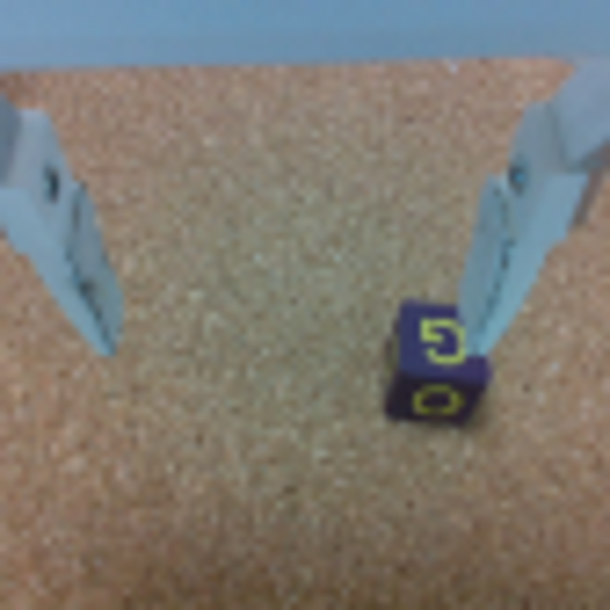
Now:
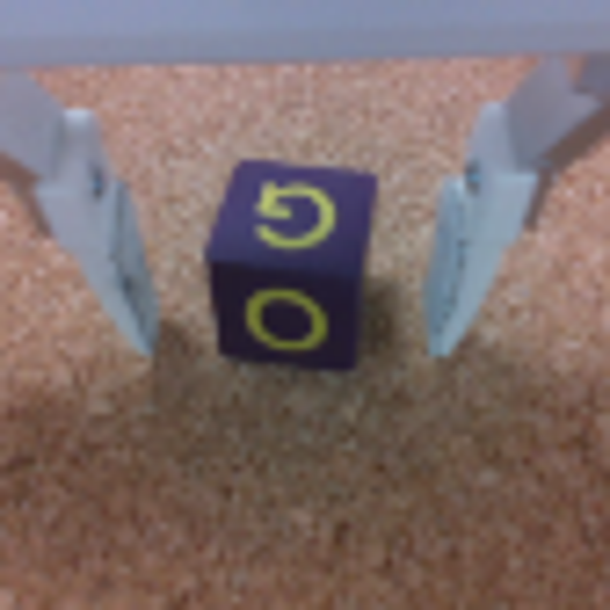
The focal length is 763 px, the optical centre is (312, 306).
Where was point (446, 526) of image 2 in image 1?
[533, 519]
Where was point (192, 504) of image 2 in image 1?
[392, 513]
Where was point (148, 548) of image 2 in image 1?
[375, 539]
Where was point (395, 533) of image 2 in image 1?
[507, 524]
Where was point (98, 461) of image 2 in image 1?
[331, 488]
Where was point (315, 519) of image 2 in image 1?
[462, 518]
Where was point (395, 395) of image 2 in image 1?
[492, 440]
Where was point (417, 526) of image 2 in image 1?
[518, 519]
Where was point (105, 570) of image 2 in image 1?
[355, 553]
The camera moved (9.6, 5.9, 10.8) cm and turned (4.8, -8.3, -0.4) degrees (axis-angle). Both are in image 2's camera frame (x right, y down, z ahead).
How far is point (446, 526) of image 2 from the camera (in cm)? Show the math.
Same point in image 1: (533, 519)
Lens distortion: small
Without the rotation = (533, 519) rotated by (-4.8, 8.3, 0.4) degrees = (666, 606)
Disparity in x = 666 - 446 = 220 px
Pixels from centre = 666 - 312 = 354 px
Depth = (focal length * move right - pixels from centre * move ahead) / disparity = (763 * 9.6 - 354 * 10.8) / 220 = (7324.8 - 3823.2) / 220 = 3501.6 / 220 = 15.9 cm
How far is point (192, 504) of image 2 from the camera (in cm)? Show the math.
Same point in image 1: (392, 513)
Lens distortion: small
Without the rotation = (392, 513) rotated by (-4.8, 8.3, 0.4) degrees = (508, 591)
Disparity in x = 508 - 192 = 316 px
Pixels from centre = 508 - 312 = 196 px
Depth = (focal length * move right - pixels from centre * move ahead) / disparity = (763 * 9.6 - 196 * 10.8) / 316 = (7324.8 - 2116.8) / 316 = 5208 / 316 = 16.5 cm
